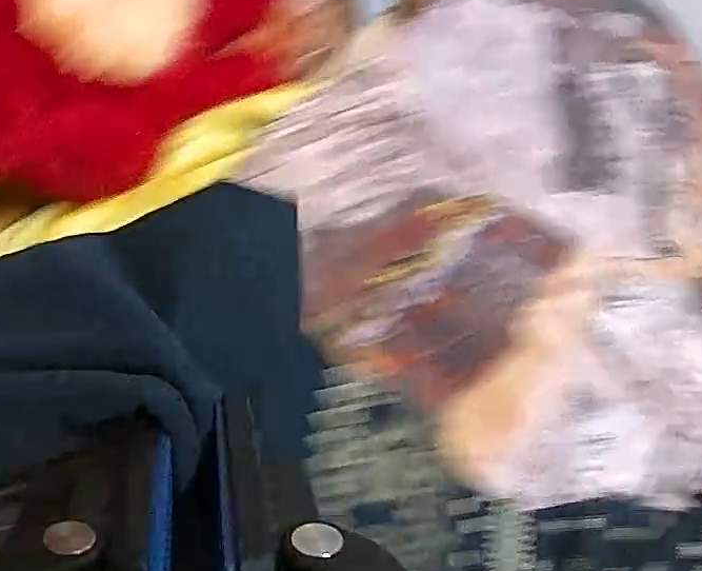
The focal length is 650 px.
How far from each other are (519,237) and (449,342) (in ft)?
0.347

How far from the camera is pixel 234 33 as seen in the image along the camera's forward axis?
1.327ft

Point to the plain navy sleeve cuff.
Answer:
(6, 371)

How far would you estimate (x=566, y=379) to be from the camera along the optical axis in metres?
0.362

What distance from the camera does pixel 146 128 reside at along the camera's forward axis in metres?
0.331

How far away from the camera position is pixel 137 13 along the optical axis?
32.6cm

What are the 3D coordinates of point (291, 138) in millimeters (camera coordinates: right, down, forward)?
(-32, -80, 348)

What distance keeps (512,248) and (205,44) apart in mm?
225

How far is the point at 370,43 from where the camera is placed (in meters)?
0.419

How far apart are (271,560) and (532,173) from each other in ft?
1.420

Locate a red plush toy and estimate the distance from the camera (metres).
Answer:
(46, 35), 0.284 metres

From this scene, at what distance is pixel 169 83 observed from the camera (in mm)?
345

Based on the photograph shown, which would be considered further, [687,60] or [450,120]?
[687,60]

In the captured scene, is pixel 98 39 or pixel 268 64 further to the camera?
pixel 268 64

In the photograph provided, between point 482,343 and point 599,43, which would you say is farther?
point 599,43

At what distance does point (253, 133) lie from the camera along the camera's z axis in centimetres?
34.3

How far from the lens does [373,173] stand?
1.178 ft

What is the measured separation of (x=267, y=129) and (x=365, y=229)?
0.079 metres

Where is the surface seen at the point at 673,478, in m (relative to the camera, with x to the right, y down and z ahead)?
(0.206, 0.118, 0.355)
